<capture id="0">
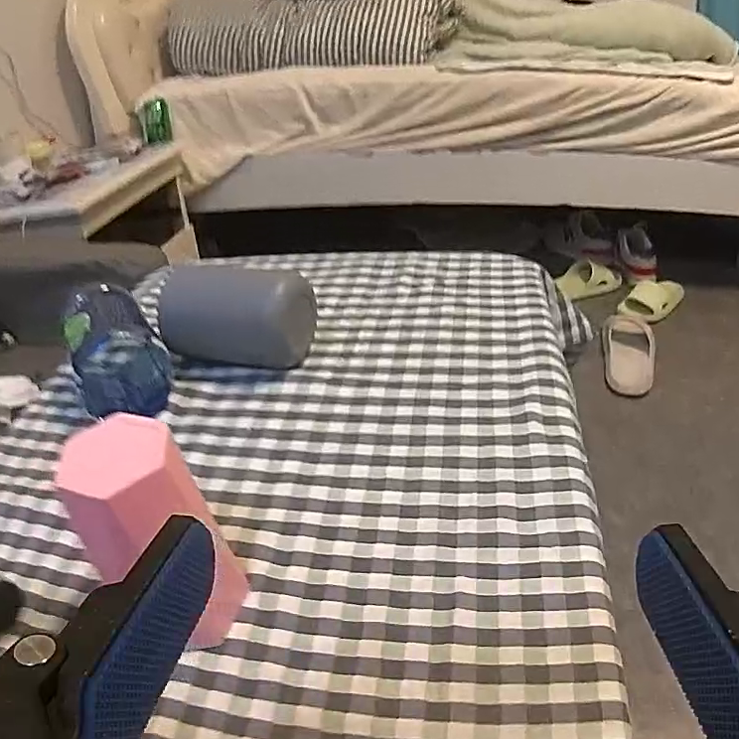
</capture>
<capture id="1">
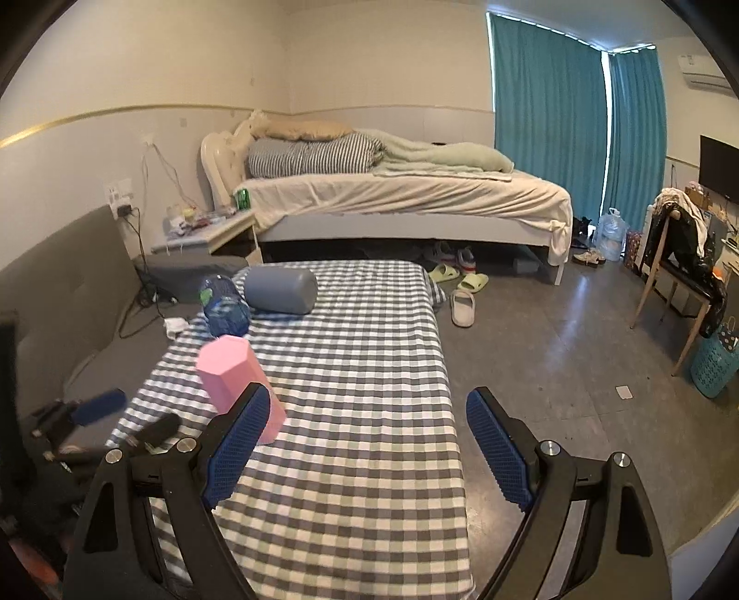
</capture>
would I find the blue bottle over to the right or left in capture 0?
Left.
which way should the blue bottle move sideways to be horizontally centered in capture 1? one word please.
Right.
